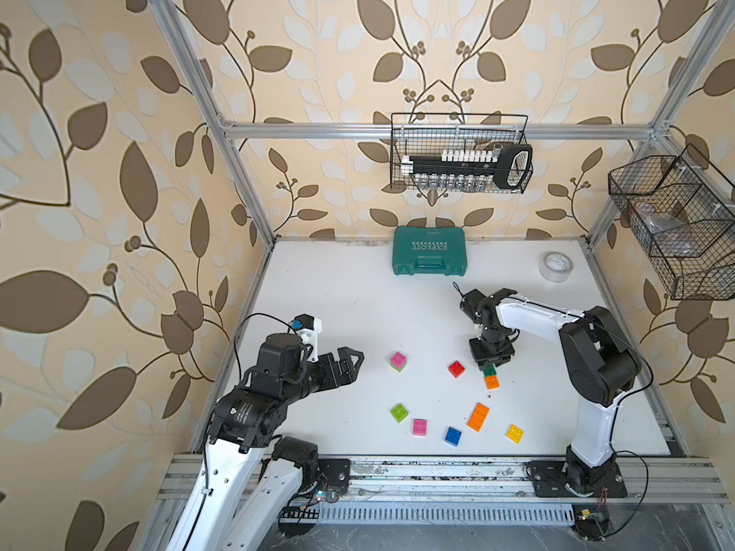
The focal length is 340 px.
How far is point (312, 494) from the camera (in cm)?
72.9
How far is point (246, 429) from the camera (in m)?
0.46
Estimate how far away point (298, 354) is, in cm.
54.5
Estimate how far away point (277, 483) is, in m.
0.60
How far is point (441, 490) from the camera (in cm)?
74.5
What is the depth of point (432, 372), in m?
0.92
